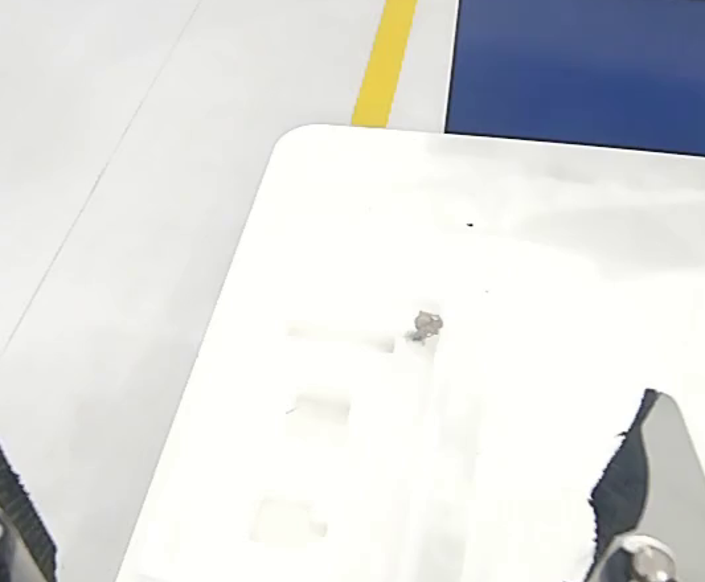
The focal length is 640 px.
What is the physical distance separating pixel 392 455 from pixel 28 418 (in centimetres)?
99.0

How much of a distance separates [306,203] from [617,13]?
37.8 centimetres

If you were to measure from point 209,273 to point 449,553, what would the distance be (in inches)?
41.77

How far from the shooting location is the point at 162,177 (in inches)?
64.07

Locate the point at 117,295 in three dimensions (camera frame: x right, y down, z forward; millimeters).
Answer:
(-523, 9, 1388)

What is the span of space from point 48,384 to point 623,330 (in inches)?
43.20

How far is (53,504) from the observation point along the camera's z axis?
3.550 feet

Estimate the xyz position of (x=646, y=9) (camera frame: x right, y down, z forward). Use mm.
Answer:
(301, -288, 691)

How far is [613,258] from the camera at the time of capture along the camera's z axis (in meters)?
0.652

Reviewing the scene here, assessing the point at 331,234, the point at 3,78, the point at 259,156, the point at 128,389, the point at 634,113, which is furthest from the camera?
the point at 3,78

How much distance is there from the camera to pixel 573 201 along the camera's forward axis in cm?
70.3

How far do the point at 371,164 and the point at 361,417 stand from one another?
1.131 feet

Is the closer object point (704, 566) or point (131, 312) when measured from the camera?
point (704, 566)

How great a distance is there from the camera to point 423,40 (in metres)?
1.979

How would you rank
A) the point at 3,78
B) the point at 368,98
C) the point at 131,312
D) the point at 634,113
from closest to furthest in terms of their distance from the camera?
the point at 634,113 → the point at 131,312 → the point at 368,98 → the point at 3,78

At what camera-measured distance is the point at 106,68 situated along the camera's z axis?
1.951 m

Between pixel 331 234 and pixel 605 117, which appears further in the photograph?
pixel 605 117

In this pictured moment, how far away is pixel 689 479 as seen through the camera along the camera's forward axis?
0.317 ft

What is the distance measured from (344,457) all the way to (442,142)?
0.430 m

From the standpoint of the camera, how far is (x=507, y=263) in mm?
651

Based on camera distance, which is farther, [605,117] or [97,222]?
[97,222]

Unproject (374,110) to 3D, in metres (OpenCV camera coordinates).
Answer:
(0.059, -0.483, 1.775)

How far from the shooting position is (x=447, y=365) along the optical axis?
1.886 feet
